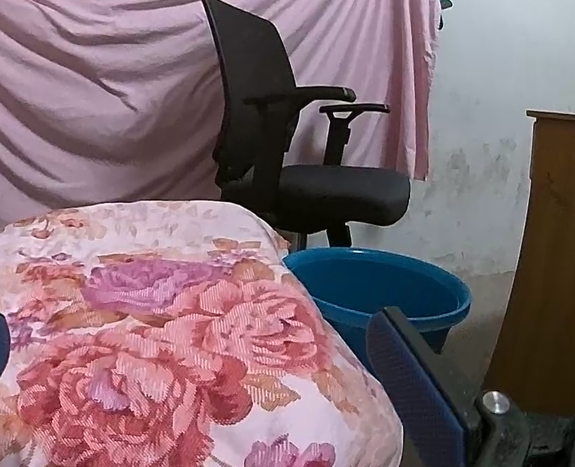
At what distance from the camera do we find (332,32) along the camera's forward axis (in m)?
1.326

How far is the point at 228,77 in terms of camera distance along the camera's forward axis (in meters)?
0.888

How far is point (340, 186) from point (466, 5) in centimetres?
117.1

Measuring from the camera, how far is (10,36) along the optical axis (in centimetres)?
102.2

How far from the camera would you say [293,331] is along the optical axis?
12.02 inches

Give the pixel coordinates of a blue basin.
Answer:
[387,300]

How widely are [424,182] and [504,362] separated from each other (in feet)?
2.797

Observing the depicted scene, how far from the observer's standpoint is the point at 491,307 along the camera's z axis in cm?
152.6

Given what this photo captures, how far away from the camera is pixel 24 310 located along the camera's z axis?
11.44 inches

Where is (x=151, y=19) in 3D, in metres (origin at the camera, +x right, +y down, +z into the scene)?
(-0.401, -0.675, 1.140)

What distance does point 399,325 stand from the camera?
0.350 ft

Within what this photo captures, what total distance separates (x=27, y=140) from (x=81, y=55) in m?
0.331

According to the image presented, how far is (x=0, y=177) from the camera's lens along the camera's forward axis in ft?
3.658

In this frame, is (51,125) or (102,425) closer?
(102,425)

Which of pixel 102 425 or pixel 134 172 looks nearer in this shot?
pixel 102 425

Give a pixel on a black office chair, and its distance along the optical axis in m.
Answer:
(279,117), 0.812 m

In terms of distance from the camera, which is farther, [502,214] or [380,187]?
[502,214]

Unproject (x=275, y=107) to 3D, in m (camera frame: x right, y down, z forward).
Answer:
(-0.018, -0.252, 0.819)

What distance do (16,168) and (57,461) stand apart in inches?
49.35
